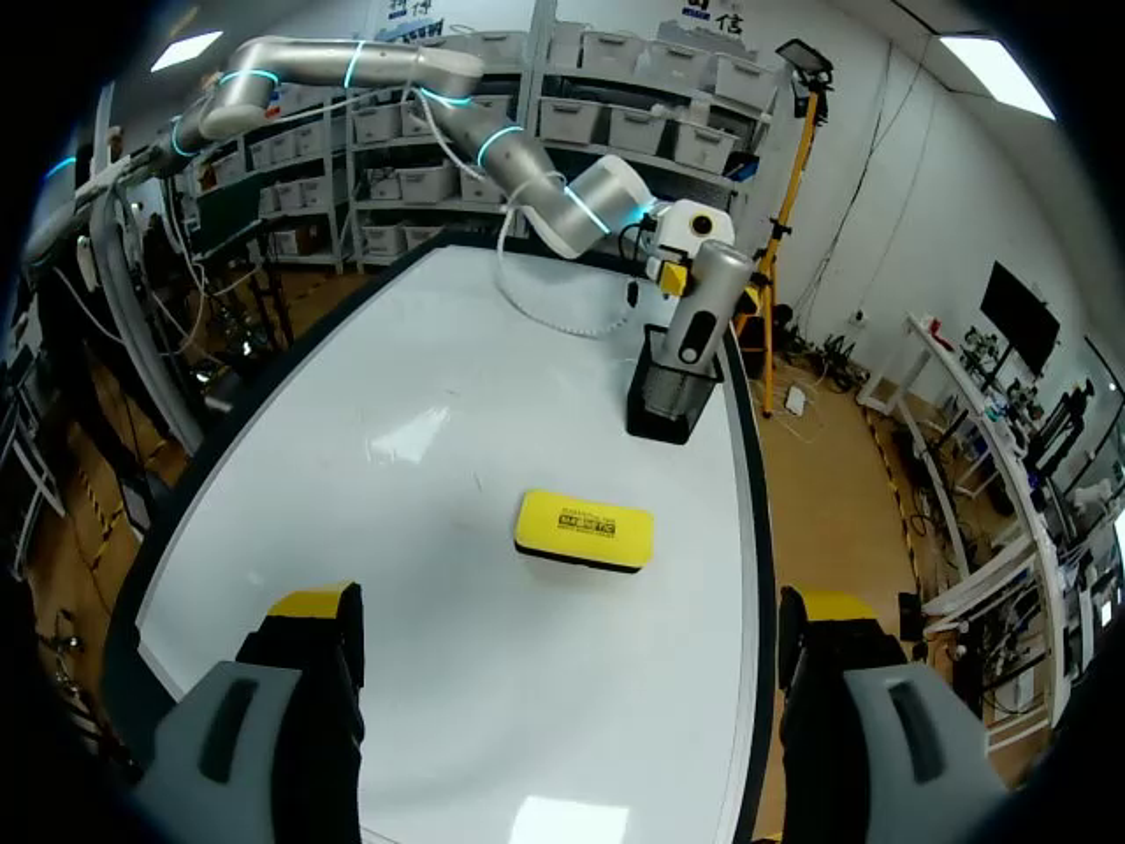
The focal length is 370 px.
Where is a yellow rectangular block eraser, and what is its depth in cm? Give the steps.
Location: (565, 528)
Endpoints: (517, 519), (651, 546)
Apparent span = √((651 − 517)² + (546 − 519)²) = 137 px
Actual span ≈ 11.0 cm
Distance = focal length × actual span ÷ apparent span = 370 × 11.0 ÷ 137 = 29.7 cm
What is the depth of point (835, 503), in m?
1.375
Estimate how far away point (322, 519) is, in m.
0.277
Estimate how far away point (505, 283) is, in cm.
59.5
